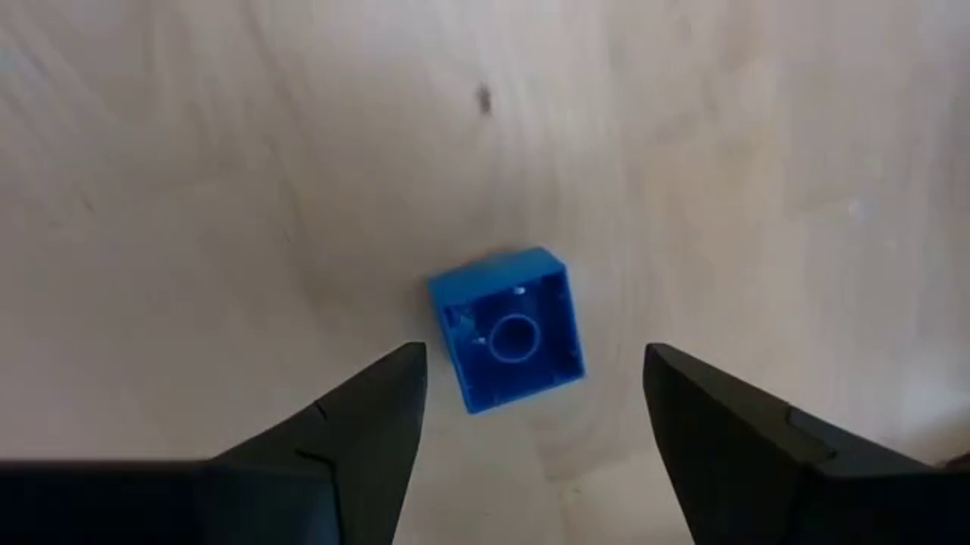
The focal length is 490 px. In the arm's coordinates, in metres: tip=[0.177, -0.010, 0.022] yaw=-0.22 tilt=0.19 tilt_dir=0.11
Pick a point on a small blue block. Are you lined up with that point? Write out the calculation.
Small blue block: at (508, 332)
Going straight down, the gripper lands at: (512, 319)
Gap right in the image ~ 0.000 m
Gap up in the image ~ -0.003 m
Image right, in the arm's axes = (cos(yaw), sin(yaw)) = (cos(-0.22), sin(-0.22)) = (0.976, -0.218)
Image up, in the arm's axes = (-sin(yaw), cos(yaw)) = (0.218, 0.976)
Move = gap right * image right + gap up * image up = 0.000 * (0.976, -0.218) + (-0.003) * (0.218, 0.976) = (-0.001, -0.003) m
Goal = tip + move = (0.177, -0.010) + (-0.001, -0.003) = (0.176, -0.013) m
Distance to move = sqrt((-0.001)**2 + (-0.003)**2) = 0.003 m
Lined up (within 0.02 m)? 0.003 < 0.02, so yes
